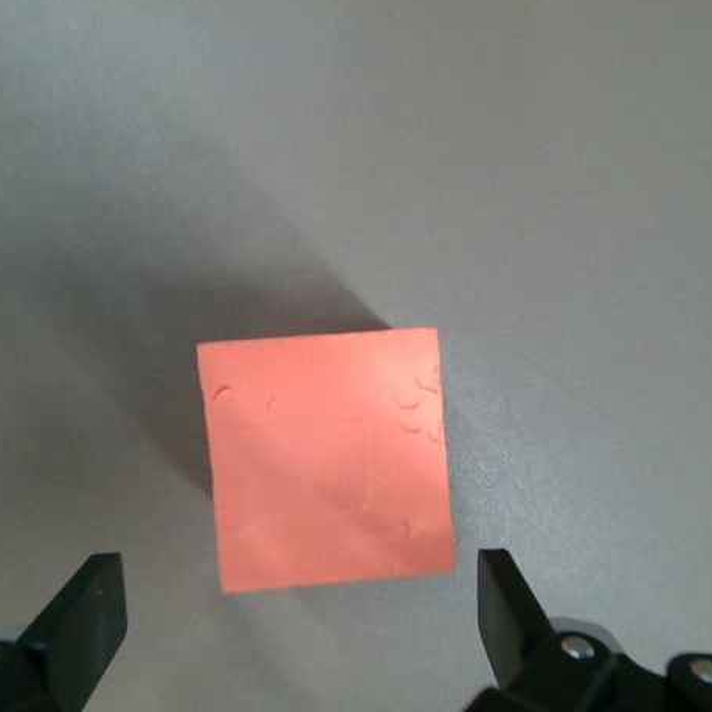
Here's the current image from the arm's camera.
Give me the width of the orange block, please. Around 0.057 m.
